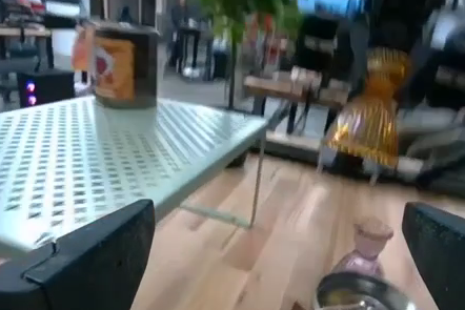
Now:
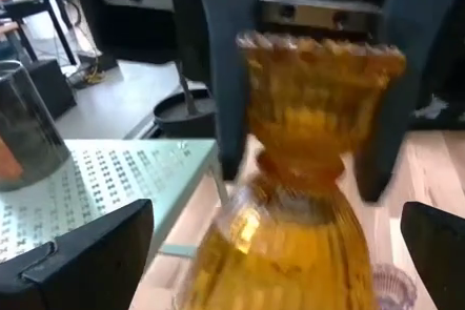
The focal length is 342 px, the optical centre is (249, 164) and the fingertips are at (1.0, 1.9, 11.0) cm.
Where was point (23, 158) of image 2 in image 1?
[137, 90]
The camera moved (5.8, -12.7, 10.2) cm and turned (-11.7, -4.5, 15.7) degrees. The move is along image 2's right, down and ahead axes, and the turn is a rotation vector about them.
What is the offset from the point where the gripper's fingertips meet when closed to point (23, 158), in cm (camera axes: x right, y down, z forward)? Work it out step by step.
Match in image 1: (137, 90)
Lens distortion: small
Corrected for the turn = (137, 90) rotated by (11.7, 4.5, -15.7) degrees = (134, 48)
Disparity in x = 134 - 23 = 111 px
Pixels from centre = 134 - 249 = -115 px
Depth = (focal length * move right - pixels from centre * move ahead) / disparity = (342 * 5.8 - (-115) * 10.2) / 111 = (1983.6 - (-1173)) / 111 = 3156.6 / 111 = 28.4 cm
Right of the camera ~ -19.0 cm
Down from the camera ~ -0.5 cm
From the fingertips = (right, down, depth) - fingertips = (-19.0, -0.5, 28.4) - (1.0, 1.9, 11.0) = (-20.0, -2.4, 17.4) cm
Would closing now pinch that exact spot? no
